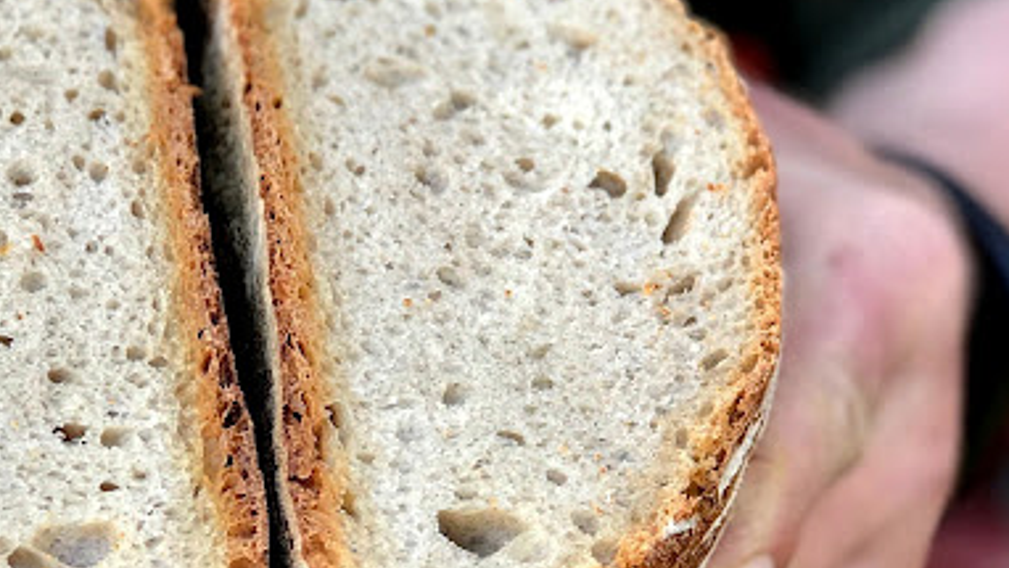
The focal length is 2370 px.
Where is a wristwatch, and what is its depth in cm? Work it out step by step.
Location: (994, 318)
Edges: (957, 180), (968, 487)
Apparent size = √((968 - 957)² + (487 - 180)²) = 307 px
Real size ≈ 6.2 cm
Depth = focal length × real size / apparent size = 2370 × 6.2 / 307 = 47.9 cm
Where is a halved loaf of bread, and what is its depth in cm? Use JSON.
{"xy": [466, 284], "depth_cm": 40.5}
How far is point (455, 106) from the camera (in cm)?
42.7
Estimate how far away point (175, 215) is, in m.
0.407
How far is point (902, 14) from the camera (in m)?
0.553
